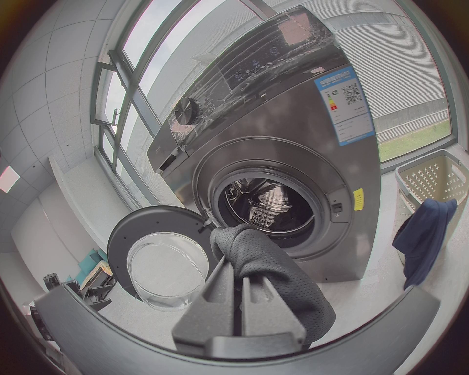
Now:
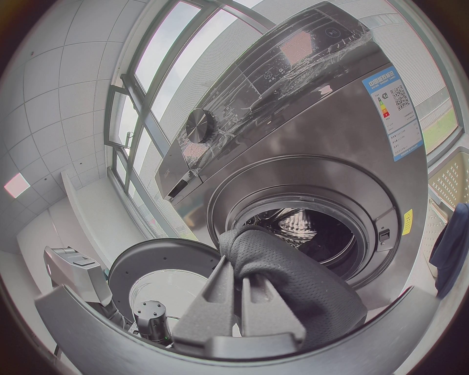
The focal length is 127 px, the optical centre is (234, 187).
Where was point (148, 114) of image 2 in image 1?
[136, 90]
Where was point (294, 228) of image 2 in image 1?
[273, 203]
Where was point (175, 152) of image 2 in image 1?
[165, 131]
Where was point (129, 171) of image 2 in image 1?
[116, 149]
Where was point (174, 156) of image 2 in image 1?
[164, 135]
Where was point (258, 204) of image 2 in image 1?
[232, 174]
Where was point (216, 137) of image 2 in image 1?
[198, 120]
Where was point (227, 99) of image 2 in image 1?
[207, 91]
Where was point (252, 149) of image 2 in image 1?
[226, 131]
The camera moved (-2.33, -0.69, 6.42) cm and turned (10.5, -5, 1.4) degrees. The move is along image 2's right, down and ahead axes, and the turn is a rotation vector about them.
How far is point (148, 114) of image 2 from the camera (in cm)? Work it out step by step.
In image 1: (136, 90)
Lens distortion: too large to triangulate
Depth: about 130.7 cm
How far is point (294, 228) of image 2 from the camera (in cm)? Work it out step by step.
In image 1: (273, 203)
Lens distortion: too large to triangulate
Depth: about 53.5 cm
